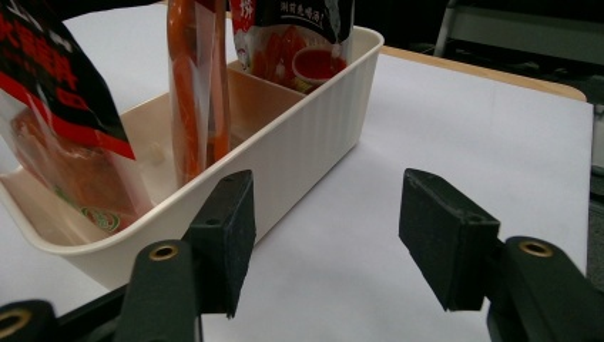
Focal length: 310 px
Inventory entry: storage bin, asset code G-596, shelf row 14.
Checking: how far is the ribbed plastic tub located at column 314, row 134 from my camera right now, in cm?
around 19.1 centimetres
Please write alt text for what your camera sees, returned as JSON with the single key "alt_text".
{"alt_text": "Open black gripper jaws in front of a cream plastic bin holding several food packets on a white tabletop"}
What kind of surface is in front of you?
It is a white tabletop with a light brown, wood-like edge.
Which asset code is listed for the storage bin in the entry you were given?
The storage bin's asset code is G-596.
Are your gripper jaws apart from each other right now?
Yes, they are open.
